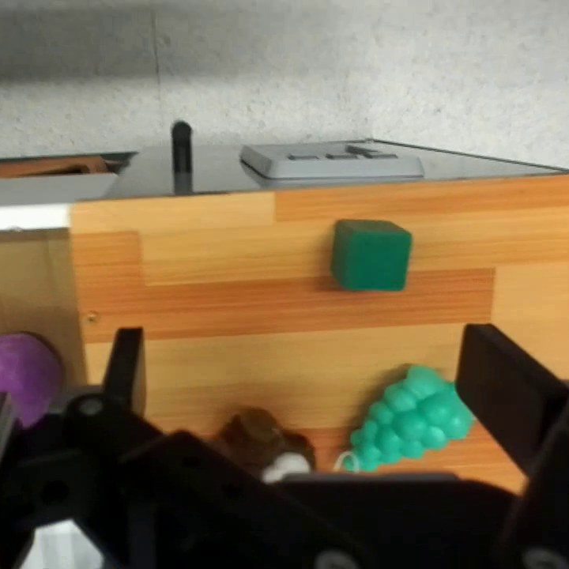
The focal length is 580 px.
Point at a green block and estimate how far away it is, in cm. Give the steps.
Location: (371, 254)
Edge pixels: (331, 255), (410, 255)
Apparent size = 410 - 331 = 79 px
Real size ≈ 3.9 cm
Depth = focal length × real size / apparent size = 580 × 3.9 / 79 = 28.6 cm
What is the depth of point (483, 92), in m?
0.86
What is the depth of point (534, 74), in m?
0.85
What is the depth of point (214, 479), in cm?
8.7
